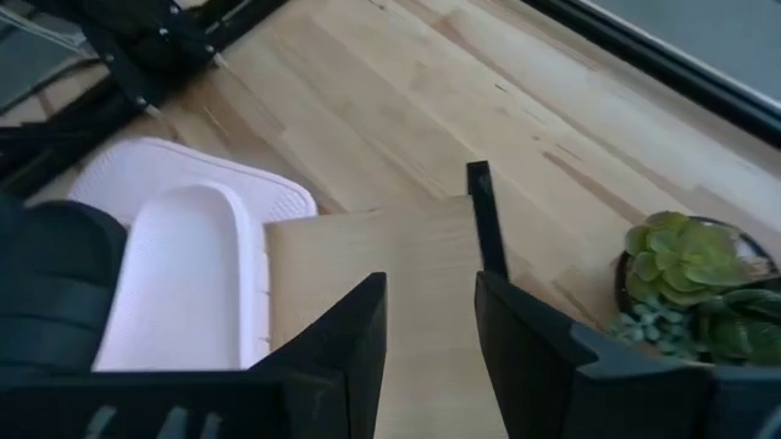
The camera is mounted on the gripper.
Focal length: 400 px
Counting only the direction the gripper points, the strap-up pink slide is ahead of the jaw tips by 11.5 centimeters.
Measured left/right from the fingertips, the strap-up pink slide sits 12.4 centimeters left.
